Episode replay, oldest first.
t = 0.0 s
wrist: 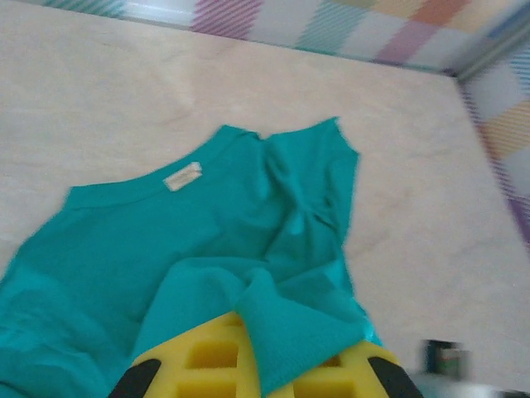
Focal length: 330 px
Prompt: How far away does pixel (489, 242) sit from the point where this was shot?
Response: 54.4 cm.

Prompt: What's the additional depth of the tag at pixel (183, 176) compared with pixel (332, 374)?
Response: by 30.9 cm

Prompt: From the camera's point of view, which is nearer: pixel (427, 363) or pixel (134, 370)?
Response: It looks like pixel (134, 370) is nearer.

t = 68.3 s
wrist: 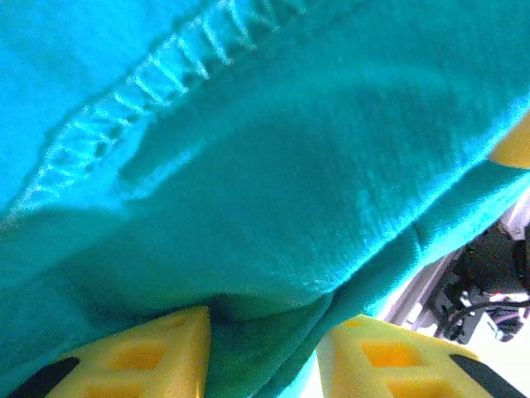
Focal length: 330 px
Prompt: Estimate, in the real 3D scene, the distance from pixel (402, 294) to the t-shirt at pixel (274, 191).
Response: They're about 36.9 cm apart.

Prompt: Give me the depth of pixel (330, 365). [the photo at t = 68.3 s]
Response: 7.6 cm or so.

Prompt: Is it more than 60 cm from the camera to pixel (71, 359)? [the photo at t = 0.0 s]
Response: no

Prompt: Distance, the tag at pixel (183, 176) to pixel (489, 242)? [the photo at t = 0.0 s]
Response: That's roughly 51.5 cm.

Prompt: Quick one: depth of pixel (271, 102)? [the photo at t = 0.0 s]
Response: Roughly 46.0 cm from the viewpoint.

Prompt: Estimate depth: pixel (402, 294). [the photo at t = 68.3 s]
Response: Pixel (402, 294) sits about 36.9 cm away.

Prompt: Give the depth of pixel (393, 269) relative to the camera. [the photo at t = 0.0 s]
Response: The camera is 44.2 cm from pixel (393, 269).

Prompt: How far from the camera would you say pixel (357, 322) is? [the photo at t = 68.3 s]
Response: Close to 7.8 cm.

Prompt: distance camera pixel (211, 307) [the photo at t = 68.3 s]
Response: Roughly 8.2 cm from the viewpoint.

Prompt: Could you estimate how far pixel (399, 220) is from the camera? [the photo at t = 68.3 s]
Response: 5.2 cm from the camera.

